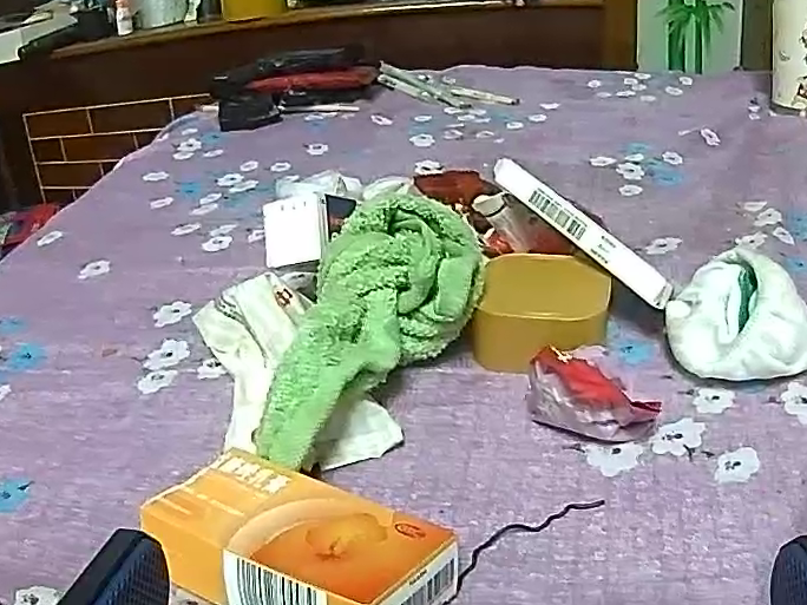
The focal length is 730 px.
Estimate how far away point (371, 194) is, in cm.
45.9
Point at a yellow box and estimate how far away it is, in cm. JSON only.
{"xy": [316, 564], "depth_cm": 20.0}
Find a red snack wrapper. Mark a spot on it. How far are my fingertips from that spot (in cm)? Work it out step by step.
Where the fingertips would meet: at (477, 527), depth ≈ 12.9 cm
Red snack wrapper: at (578, 399), depth ≈ 26.9 cm
Forward = object depth − fingertip depth = 26.9 − 12.9 = 14.0 cm
Right of the fingertips ≈ 3.9 cm
Down from the fingertips ≈ -1.0 cm
Straight-line distance = √(forward² + right² + down²) = √(14.0² + 3.9² + (-1.0)²) = 14.6 cm
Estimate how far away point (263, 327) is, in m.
0.308
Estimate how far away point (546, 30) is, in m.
1.003
